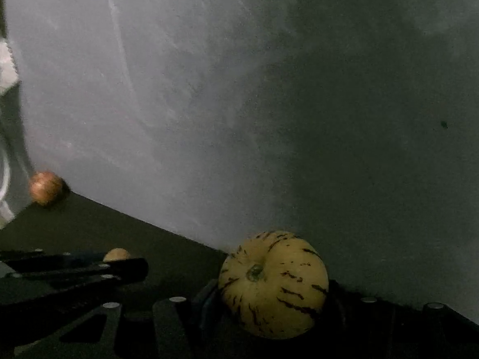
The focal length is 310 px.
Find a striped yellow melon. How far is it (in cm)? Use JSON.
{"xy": [273, 285], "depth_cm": 11.6}
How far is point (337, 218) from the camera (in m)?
0.243
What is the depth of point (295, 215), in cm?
26.1
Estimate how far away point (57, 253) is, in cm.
34.9
